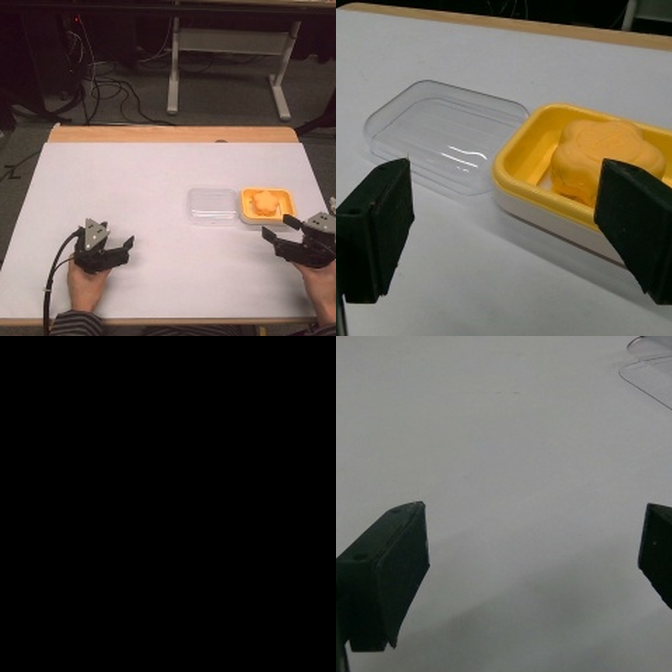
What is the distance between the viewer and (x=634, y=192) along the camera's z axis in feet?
0.277

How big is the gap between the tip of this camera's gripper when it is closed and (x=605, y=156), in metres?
0.089

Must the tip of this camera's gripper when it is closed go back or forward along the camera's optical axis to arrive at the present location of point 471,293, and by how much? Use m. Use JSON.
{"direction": "forward", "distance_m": 0.058}

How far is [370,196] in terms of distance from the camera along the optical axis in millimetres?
72

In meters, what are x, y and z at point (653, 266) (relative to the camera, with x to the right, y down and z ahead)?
(0.036, 0.024, 0.077)

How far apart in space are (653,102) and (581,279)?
19.3 cm

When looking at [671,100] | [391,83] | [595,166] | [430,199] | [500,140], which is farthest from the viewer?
[391,83]

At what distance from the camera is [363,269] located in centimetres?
6.7

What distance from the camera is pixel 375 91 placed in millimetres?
327

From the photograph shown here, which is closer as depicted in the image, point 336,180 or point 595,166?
point 595,166

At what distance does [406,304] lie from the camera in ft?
0.547

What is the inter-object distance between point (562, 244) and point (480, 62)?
25.0 cm

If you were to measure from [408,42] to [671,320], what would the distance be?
1.366 ft

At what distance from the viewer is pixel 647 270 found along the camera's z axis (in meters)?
0.078

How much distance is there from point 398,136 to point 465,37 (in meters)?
0.212

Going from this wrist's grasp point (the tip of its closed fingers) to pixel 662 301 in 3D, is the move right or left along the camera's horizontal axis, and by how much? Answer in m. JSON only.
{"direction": "right", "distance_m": 0.039}

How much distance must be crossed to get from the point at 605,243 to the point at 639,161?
0.049 m

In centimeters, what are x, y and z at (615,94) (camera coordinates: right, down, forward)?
(10.6, -7.1, 30.2)

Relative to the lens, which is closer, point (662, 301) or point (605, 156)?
point (662, 301)

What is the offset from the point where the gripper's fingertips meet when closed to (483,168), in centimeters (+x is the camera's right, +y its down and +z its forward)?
(-1.5, -0.8, 12.7)

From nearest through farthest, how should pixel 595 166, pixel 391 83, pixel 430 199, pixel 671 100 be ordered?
pixel 595 166 < pixel 430 199 < pixel 671 100 < pixel 391 83

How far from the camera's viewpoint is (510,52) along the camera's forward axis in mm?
376

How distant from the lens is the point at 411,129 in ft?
0.908

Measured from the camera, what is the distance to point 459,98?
30.8 centimetres

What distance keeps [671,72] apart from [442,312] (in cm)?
31.7

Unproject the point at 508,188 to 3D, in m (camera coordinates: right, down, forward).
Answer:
(0.002, 0.012, 0.182)
